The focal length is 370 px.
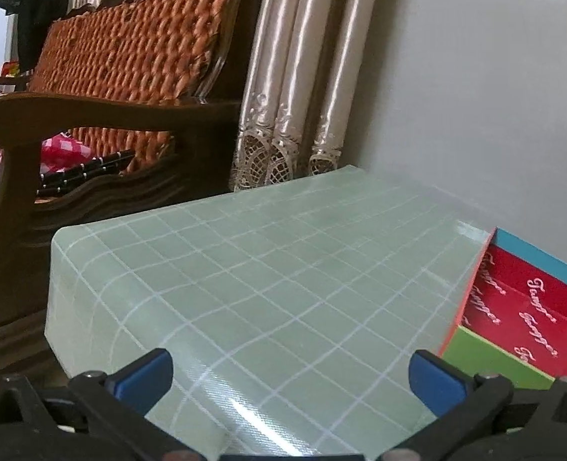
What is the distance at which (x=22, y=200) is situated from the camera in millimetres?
476

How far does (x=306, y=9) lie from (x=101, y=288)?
550mm

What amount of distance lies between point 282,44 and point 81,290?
1.758ft

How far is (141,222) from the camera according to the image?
341 mm

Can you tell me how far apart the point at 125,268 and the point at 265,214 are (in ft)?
0.594

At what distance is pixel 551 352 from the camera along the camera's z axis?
0.262m

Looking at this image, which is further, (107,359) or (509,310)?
(509,310)

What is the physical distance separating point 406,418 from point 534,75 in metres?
0.577

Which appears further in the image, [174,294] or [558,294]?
[558,294]

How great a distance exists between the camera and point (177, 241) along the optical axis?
322 mm

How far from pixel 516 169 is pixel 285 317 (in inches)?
19.73

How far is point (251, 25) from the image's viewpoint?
2.266 feet

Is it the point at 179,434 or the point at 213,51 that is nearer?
the point at 179,434

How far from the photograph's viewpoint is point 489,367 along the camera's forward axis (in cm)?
17.2

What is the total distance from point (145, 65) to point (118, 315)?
0.801 meters

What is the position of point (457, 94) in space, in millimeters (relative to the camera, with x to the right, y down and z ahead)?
(300, -245, 571)

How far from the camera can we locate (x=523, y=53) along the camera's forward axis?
0.474m

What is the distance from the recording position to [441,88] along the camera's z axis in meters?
0.587

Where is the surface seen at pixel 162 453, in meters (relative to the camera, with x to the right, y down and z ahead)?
(-0.023, 0.041, 0.058)

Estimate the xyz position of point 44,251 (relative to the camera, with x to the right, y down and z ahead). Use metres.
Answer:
(-0.398, 0.027, 0.529)

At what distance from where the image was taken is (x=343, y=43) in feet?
1.942

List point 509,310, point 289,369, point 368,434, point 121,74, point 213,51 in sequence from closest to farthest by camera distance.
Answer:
point 368,434 < point 289,369 < point 509,310 < point 213,51 < point 121,74

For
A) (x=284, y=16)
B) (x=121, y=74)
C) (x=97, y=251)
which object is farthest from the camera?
(x=121, y=74)
